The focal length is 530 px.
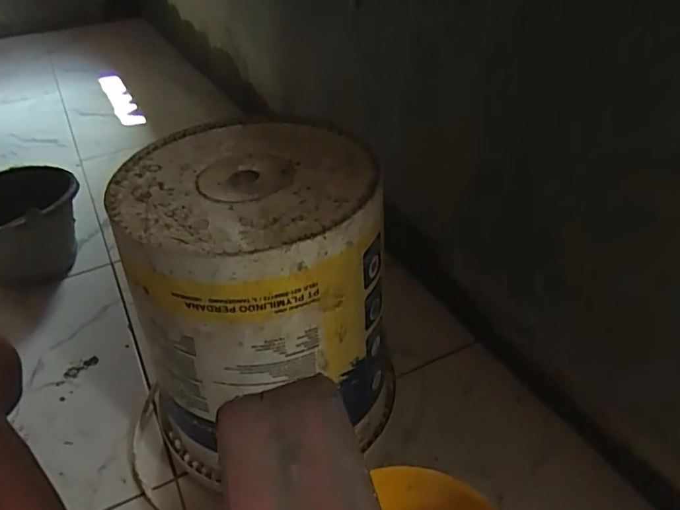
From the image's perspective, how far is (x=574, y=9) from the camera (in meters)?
0.359

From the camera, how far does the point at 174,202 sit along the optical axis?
0.471 metres

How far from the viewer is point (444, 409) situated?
2.439 ft

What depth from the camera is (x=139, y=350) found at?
2.673 ft

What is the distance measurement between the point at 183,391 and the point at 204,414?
3.3 centimetres

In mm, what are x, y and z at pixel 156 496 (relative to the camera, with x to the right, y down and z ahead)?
(-228, 300, 641)

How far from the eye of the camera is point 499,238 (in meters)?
0.682

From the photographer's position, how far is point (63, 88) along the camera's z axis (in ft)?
5.606

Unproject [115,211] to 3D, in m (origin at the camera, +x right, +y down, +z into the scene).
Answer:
(-0.200, -0.039, 0.458)

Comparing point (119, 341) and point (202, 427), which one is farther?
point (119, 341)

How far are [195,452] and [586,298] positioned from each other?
0.525 meters

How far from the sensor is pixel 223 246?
42.5 cm

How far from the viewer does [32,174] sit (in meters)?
0.950

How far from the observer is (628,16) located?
38.9 cm

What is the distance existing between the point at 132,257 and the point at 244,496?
30.1 cm

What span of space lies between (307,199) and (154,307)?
171 millimetres

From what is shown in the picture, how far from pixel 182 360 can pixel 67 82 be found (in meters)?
1.605

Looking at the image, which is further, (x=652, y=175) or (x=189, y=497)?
(x=189, y=497)

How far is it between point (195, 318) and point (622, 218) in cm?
49.2

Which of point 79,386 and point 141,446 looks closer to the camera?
point 141,446

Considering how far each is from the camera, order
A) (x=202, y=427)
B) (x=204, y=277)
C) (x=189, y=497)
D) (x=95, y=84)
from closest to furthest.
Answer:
(x=204, y=277) < (x=202, y=427) < (x=189, y=497) < (x=95, y=84)

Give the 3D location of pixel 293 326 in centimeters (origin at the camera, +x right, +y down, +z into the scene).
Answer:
(-4.2, 6.4, 46.6)

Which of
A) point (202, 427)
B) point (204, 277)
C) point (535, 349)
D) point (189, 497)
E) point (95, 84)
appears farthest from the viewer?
point (95, 84)
